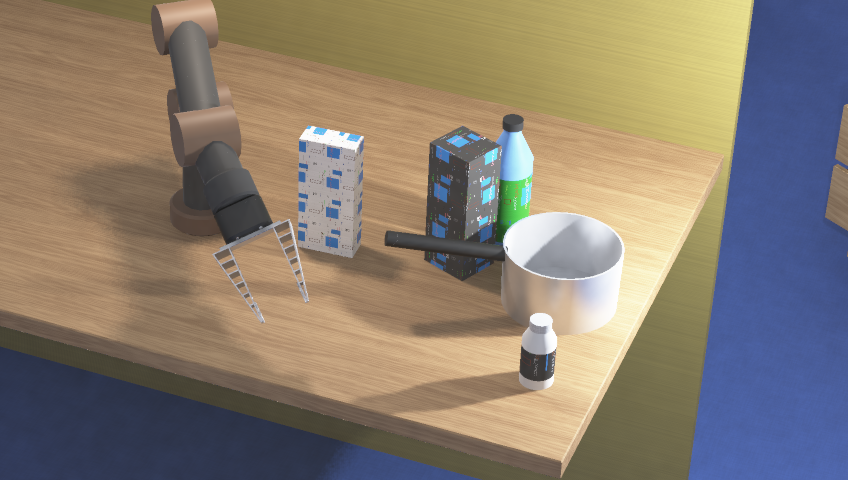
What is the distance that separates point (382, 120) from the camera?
139.72 inches

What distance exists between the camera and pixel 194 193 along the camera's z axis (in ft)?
10.607

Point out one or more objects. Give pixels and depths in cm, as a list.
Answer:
- bottle [538,353]: 294.4 cm

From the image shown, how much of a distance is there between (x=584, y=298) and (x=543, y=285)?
0.200 ft

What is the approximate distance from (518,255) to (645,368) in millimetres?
676

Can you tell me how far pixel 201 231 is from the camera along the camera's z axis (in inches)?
127.71

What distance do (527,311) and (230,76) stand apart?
32.21 inches

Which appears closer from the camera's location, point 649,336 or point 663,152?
point 663,152

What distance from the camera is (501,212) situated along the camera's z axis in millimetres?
3215

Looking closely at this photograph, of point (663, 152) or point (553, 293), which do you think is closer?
point (553, 293)

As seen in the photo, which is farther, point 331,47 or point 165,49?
point 331,47

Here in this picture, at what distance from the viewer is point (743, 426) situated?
13.789ft

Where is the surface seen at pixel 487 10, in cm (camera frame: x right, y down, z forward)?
(10.1, -36.5, 352.5)

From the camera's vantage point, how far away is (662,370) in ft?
12.356

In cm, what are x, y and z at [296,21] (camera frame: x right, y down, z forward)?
(-21.1, -36.2, 367.0)

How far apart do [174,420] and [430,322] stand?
117.7 centimetres

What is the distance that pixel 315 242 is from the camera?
3.226 metres

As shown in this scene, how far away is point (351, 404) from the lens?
2937mm
